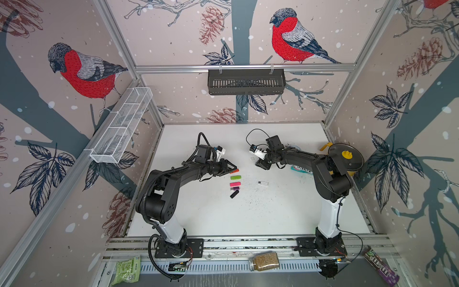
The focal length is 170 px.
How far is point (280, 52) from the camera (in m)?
0.92
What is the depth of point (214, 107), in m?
1.17
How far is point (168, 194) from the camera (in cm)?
48.2
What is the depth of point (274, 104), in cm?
116.9
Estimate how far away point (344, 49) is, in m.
0.90
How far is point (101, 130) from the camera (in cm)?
71.1
